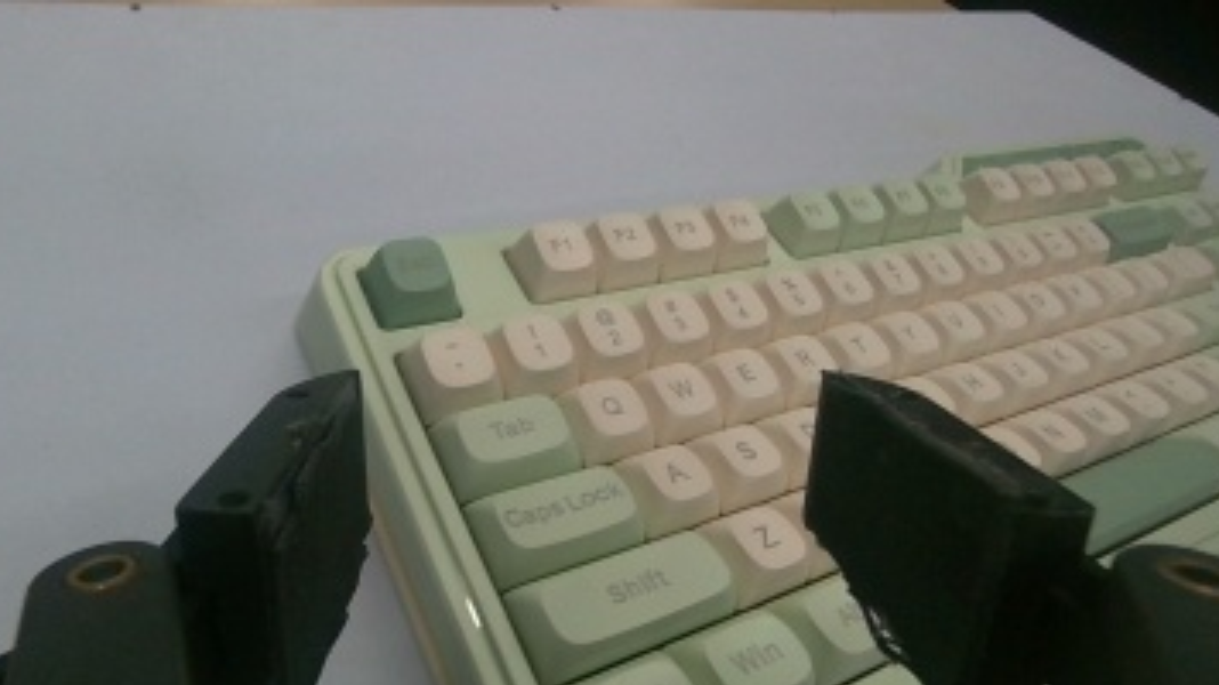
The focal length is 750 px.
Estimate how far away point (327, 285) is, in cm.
17.2
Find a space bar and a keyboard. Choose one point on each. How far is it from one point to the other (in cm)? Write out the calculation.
Space bar: pixel (1152, 484), depth ~ 17.9 cm
Keyboard: pixel (590, 354), depth ~ 16.5 cm
Difference in the image plane ~ 14.2 cm
Depth difference = 17.9 - 16.5 = 1.4 cm
Straight-line distance = sqrt(difference in the image plane**2 + depth difference**2) = sqrt(14.2**2 + 1.4**2) = 14.3 cm
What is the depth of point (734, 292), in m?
0.186
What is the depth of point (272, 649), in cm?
7.0
